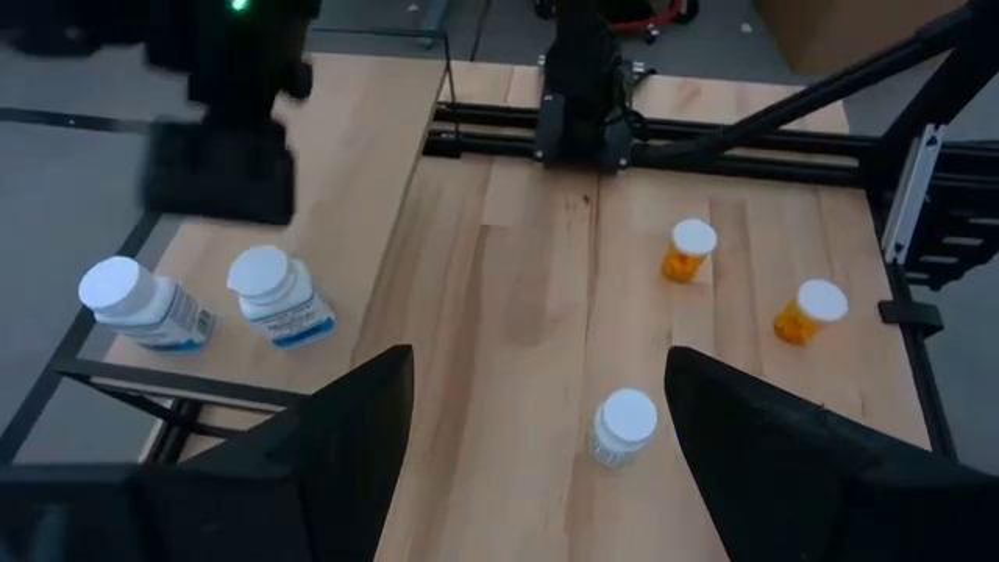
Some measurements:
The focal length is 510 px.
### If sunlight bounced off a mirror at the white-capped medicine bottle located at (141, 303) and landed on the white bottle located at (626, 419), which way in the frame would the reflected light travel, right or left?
right

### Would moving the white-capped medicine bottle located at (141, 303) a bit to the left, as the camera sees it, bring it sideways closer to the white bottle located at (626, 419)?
no

